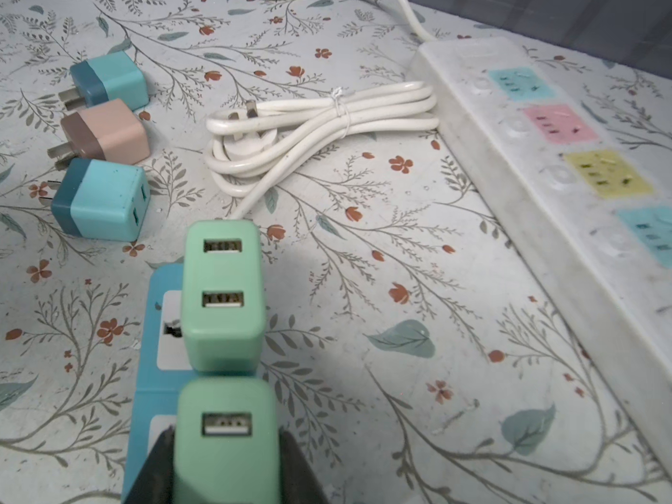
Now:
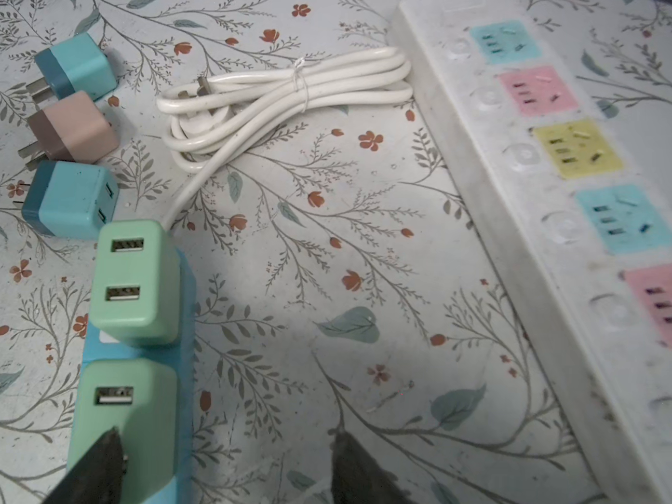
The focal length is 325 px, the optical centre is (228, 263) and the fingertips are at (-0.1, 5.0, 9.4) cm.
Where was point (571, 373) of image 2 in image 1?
[649, 389]
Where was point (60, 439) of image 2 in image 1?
[77, 462]
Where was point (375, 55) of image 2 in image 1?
[405, 87]
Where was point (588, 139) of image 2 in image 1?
[615, 166]
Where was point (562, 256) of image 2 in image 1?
[619, 268]
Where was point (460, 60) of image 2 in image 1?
[483, 95]
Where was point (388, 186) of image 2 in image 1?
[423, 205]
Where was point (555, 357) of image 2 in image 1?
[626, 373]
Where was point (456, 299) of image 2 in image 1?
[507, 315]
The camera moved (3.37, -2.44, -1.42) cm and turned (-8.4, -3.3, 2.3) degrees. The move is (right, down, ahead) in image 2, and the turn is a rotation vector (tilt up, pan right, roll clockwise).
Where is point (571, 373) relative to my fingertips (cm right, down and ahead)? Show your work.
Same point in image 1: (649, 389)
Lens distortion: small
With the camera's turn undone = (649, 389) rotated by (8.4, 3.3, -2.3) degrees = (687, 327)
Shift in x = 687 - 571 = 116 px
Pixels from centre = 687 - 228 = 459 px
Depth = (focal length · move right - pixels from centre · move ahead) / shift = (325 · 3.37 - 459 · (-1.42)) / 116 = (1095.25 - (-651.78)) / 116 = 1747.03 / 116 = 15.1 cm
Right of the camera ≈ 16.0 cm
Down from the camera ≈ 4.8 cm
From the fingertips = (right, down, depth) - fingertips = (16.0, 4.8, 15.1) - (-0.1, 5.0, 9.4) = (16.1, -0.2, 5.7) cm
Would closing now pinch that exact spot? no
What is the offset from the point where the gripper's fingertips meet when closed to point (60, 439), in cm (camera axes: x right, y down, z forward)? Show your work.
Same point in image 1: (77, 462)
Lens distortion: small
With the camera's turn undone = (77, 462) rotated by (8.4, 3.3, -2.3) degrees = (116, 403)
Shift in x = 116 - 60 = 56 px
Pixels from centre = 116 - 228 = -112 px
Depth = (focal length · move right - pixels from centre · move ahead) / shift = (325 · 3.37 - (-112) · (-1.42)) / 56 = (1095.25 - 159.04) / 56 = 936.21 / 56 = 16.7 cm
Right of the camera ≈ -8.6 cm
Down from the camera ≈ 8.4 cm
From the fingertips = (right, down, depth) - fingertips = (-8.6, 8.4, 16.7) - (-0.1, 5.0, 9.4) = (-8.5, 3.4, 7.3) cm
Would closing now pinch that exact spot? no
